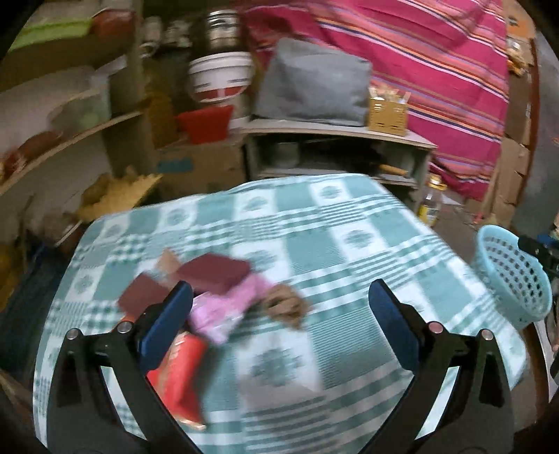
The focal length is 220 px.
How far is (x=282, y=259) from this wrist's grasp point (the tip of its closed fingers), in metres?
0.169

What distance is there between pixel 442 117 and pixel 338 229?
113.8 centimetres

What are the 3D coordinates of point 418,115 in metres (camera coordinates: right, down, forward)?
(0.748, -0.578, 0.877)

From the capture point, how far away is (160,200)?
0.773 meters

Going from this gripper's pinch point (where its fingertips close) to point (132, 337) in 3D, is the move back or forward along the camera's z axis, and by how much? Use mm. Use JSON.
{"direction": "back", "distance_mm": 72}

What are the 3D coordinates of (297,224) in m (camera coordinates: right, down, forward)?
(0.031, 0.003, 0.363)

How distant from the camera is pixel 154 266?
287 millimetres

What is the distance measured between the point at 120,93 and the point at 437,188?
4.917 ft

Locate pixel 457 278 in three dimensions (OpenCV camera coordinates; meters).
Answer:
(0.264, 0.084, 0.232)

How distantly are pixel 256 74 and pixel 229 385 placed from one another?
44.58 inches

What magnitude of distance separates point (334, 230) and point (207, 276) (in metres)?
0.221

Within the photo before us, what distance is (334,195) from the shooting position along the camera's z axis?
1.435 feet

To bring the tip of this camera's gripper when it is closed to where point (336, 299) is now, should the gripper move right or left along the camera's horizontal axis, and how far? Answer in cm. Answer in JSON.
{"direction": "right", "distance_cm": 6.8}

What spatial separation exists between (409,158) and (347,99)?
0.354 meters

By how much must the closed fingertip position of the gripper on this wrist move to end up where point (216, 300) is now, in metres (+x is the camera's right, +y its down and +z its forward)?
(-0.058, 0.038, 0.054)

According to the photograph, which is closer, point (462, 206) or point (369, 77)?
point (369, 77)

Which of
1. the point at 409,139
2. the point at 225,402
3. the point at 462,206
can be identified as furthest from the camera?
the point at 462,206

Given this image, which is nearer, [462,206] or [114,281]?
[114,281]

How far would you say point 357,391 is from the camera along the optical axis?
0.146m

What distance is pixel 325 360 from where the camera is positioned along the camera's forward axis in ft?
0.587

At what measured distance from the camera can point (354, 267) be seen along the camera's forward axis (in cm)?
27.9

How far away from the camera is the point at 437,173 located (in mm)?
1085

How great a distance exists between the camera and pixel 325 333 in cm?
20.4

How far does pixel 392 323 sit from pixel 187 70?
3.835 feet

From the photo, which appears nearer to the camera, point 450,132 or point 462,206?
point 450,132

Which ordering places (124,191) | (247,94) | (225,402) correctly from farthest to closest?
(247,94)
(124,191)
(225,402)

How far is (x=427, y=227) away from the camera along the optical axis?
33.5cm
